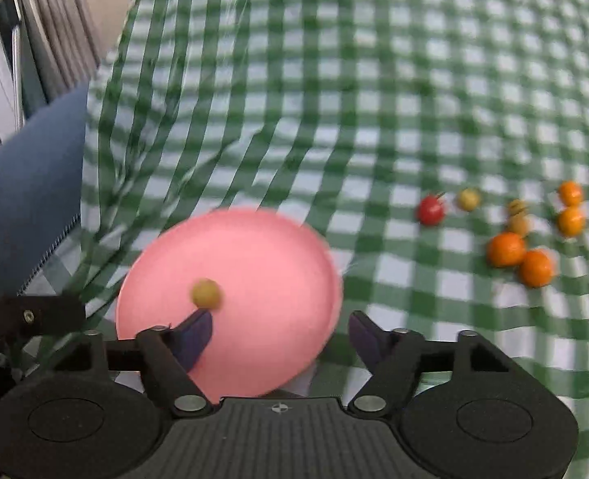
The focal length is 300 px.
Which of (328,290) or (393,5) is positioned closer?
(328,290)

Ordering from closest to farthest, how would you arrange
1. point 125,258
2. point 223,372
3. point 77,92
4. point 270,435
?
point 270,435 < point 223,372 < point 125,258 < point 77,92

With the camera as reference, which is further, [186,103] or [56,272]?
[186,103]

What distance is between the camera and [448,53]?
0.380 metres

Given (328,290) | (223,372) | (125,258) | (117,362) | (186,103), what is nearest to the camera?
(117,362)

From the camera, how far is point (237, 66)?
1.532ft

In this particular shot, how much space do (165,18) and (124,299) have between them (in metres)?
0.524

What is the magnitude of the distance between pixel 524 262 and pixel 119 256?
1.461ft

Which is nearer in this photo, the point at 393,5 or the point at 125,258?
the point at 125,258

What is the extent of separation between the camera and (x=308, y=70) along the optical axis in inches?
17.61

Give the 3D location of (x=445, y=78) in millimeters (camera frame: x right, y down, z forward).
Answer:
(238, -250, 385)

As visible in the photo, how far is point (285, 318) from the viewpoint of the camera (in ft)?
0.820

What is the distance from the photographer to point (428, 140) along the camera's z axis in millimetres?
396

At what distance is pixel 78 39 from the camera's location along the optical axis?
0.622 meters

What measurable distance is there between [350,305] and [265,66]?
41.9cm

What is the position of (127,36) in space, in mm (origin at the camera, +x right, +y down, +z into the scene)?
(-310, -385, 416)

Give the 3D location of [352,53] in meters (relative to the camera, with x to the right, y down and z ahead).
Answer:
(0.096, -0.299, 0.420)

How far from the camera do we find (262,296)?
0.882 ft

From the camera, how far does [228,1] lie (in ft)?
1.420

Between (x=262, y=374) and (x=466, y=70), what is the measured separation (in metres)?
0.503

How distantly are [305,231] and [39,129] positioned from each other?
38.9 cm

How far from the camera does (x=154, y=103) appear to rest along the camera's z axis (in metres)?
0.433

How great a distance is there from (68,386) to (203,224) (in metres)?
0.273
